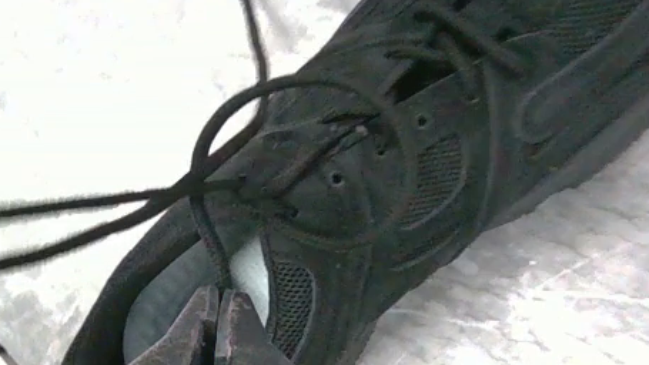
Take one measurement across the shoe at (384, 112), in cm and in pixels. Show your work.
Real span ≈ 8.2 cm
Endpoints: (328, 42), (480, 231)
Span in pixels = sqrt((480 - 328)^2 + (231 - 42)^2) = 243 px
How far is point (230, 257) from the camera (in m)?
0.185
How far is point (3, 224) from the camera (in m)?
0.373
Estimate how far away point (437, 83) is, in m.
0.180
